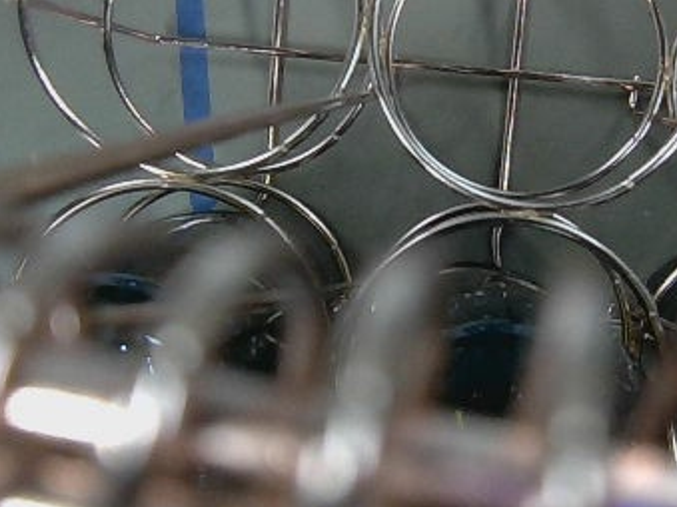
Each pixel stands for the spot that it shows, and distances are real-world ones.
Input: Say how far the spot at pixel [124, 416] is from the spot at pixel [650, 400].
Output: 12.1 cm
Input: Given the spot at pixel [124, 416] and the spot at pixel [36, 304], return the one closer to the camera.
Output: the spot at pixel [124, 416]
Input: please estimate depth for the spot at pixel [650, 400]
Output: 19.8 cm
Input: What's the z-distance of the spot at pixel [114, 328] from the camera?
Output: 16.3 cm
